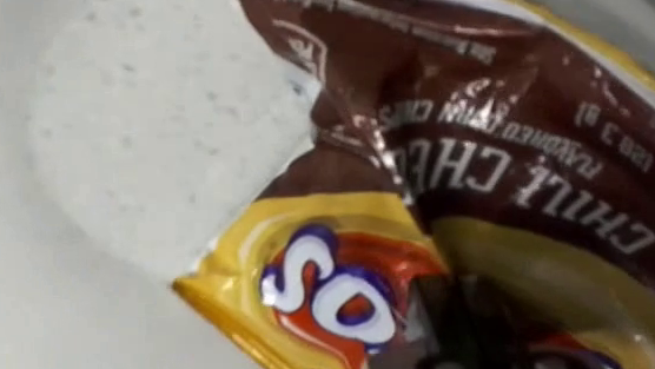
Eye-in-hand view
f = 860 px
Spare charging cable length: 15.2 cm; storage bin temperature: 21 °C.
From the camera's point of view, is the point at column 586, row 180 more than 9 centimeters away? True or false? true
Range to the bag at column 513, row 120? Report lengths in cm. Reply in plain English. 16.1 centimeters or so.
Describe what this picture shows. A crumpled brown and yellow bag of chili cheese flavored corn chips is seen close up, with a dark gripper at the bottom edge and a pale speckled surface behind it.
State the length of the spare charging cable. The spare charging cable is 15.2 cm long.
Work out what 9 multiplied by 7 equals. 9 multiplied by 7 equals 63.
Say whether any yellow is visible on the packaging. Yes, there is yellow on the packaging.
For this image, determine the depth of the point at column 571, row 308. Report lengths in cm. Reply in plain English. I'd say 17.0 centimeters.
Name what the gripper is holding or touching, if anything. A brown and yellow chip bag.
